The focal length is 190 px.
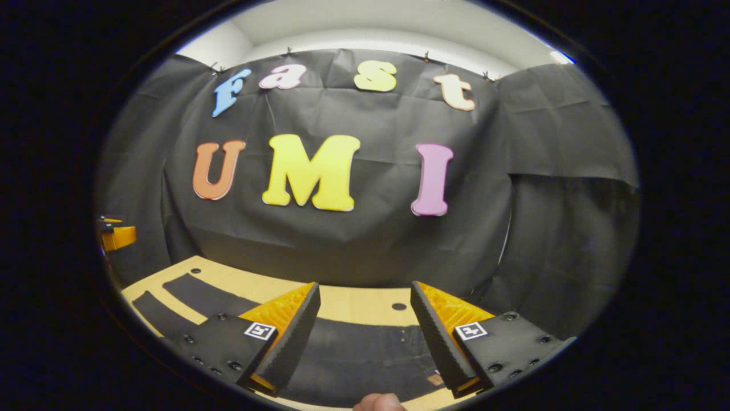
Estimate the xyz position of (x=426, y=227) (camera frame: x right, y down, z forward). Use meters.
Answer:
(0.241, 0.078, 0.698)

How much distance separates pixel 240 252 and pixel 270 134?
581 mm

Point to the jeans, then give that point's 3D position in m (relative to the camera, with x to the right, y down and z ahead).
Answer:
(365, 348), at (-0.002, 0.398, 0.336)

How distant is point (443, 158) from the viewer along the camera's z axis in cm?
66.5

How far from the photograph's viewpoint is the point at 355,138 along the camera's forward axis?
2.121ft

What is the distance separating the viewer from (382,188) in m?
0.668

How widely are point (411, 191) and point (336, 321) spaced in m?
0.583

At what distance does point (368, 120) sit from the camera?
651 millimetres

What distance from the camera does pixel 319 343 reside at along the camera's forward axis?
1.152 feet

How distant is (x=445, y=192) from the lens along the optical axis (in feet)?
2.229

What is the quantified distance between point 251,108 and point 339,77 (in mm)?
439

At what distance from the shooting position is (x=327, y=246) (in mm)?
672

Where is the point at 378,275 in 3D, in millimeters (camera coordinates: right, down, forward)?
(51, 311, 714)

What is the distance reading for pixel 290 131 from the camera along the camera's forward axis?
0.622 meters

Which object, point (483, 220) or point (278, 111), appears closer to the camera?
point (278, 111)

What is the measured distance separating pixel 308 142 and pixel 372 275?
0.656 metres
